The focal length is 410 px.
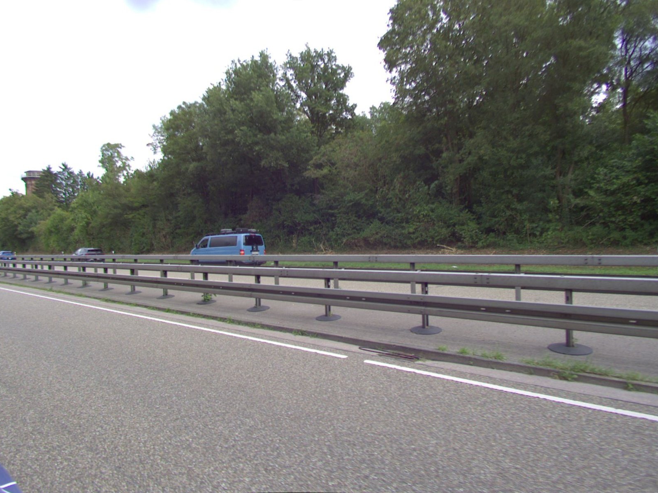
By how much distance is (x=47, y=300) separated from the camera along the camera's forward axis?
12.6 meters

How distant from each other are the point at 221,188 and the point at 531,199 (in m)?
28.1

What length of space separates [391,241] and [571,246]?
9866mm

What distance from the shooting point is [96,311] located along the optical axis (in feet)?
32.5

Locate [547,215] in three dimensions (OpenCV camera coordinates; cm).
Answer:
(1131, -160, 2227)

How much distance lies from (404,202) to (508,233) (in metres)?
10.9

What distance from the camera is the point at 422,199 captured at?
26.3 metres

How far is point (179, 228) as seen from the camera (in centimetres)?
4390

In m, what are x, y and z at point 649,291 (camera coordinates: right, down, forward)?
(3.71, 0.50, 5.05)

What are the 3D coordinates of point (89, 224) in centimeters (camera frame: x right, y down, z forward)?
(-3507, -312, 5778)

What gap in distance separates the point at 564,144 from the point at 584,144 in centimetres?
186

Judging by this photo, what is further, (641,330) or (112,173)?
(112,173)

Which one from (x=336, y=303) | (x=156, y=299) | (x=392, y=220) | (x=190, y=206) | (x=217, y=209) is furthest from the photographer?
(x=190, y=206)

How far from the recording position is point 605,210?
67.2 feet

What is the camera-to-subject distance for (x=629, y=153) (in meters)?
21.6

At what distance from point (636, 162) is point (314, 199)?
21.9 m

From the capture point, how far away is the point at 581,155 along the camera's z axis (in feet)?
69.4

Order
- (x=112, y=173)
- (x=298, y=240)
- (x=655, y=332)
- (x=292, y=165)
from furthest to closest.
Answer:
(x=112, y=173), (x=292, y=165), (x=298, y=240), (x=655, y=332)

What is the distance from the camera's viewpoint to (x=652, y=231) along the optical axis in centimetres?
1970

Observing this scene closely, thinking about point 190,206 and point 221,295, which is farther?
point 190,206

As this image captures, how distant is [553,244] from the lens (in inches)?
855

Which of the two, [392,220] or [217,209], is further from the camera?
[217,209]

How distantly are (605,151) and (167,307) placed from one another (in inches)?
1102
